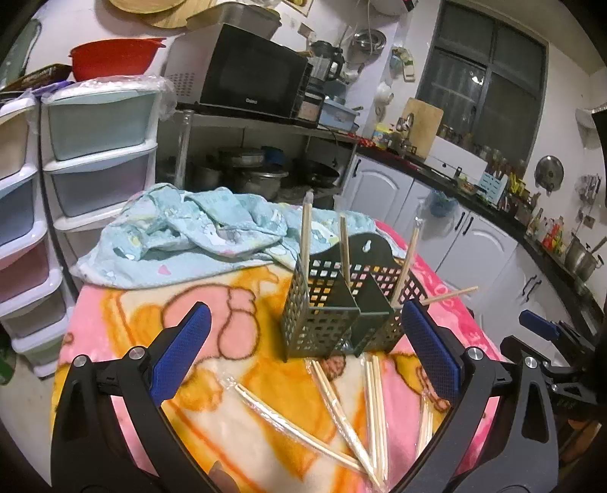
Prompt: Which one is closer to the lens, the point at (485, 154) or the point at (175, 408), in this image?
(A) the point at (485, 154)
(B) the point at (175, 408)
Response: B

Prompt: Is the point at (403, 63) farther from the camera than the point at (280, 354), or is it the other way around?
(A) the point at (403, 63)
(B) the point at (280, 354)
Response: A

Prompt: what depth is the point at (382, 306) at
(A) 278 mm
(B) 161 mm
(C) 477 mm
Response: A

